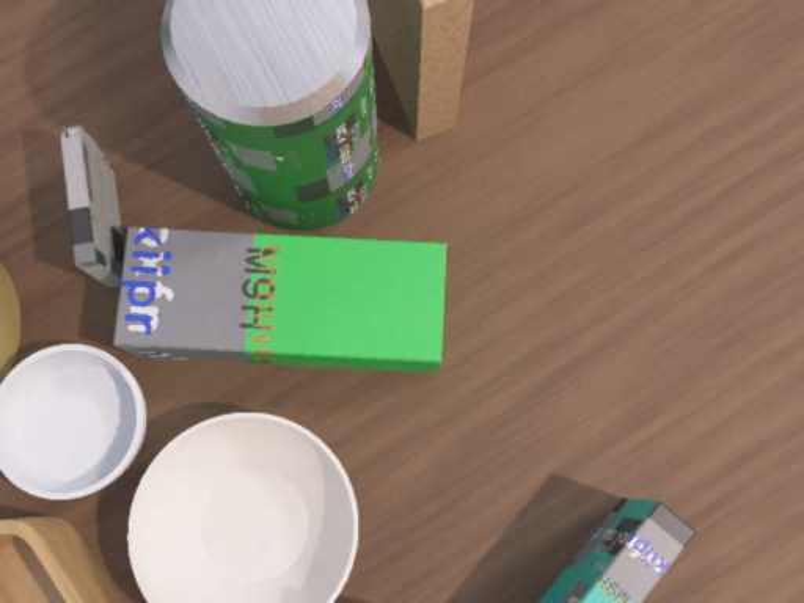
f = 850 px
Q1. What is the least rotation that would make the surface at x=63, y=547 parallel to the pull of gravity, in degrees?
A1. 0

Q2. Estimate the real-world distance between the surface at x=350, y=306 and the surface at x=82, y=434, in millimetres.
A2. 127

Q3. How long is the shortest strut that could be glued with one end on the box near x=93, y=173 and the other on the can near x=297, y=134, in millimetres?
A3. 52

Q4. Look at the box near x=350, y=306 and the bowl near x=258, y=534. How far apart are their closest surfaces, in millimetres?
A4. 23

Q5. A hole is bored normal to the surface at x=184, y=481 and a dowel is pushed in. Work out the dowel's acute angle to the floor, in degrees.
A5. 45

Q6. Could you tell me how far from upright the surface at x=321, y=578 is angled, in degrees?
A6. 40

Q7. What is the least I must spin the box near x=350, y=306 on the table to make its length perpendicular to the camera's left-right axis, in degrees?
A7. 87

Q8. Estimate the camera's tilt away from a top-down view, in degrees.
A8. 12

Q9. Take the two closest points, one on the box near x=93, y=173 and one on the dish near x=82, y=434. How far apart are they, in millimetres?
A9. 28

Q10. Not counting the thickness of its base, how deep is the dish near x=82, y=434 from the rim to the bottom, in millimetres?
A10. 16

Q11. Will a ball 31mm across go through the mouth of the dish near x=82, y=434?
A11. Yes

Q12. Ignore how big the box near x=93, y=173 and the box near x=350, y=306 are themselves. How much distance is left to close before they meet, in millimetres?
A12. 8

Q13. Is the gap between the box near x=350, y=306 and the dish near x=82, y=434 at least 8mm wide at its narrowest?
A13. No

